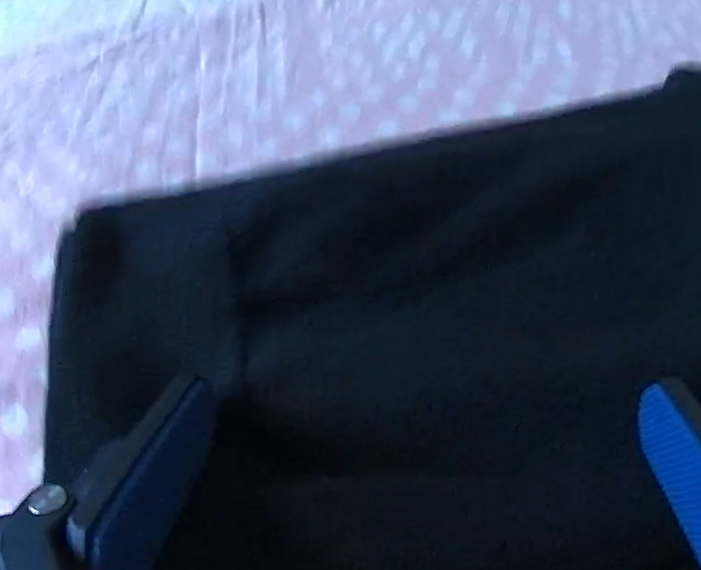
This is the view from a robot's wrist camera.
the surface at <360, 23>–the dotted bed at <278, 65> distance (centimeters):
6.0
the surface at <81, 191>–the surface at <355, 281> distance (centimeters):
12.3
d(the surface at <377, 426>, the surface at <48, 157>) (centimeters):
18.7
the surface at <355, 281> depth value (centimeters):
13.3
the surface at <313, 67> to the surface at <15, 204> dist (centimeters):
14.5
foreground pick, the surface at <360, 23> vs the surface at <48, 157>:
surface at <48, 157>
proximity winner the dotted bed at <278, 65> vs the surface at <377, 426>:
surface at <377, 426>
